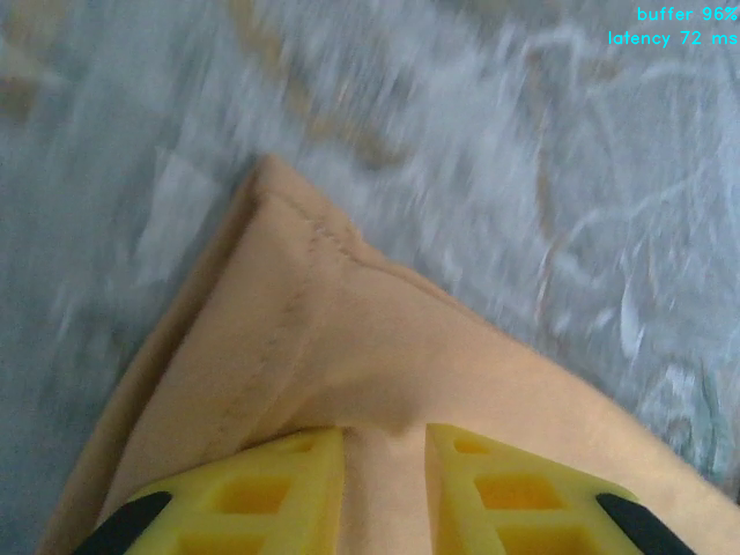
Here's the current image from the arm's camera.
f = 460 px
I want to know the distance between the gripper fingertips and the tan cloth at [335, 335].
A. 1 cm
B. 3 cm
B.

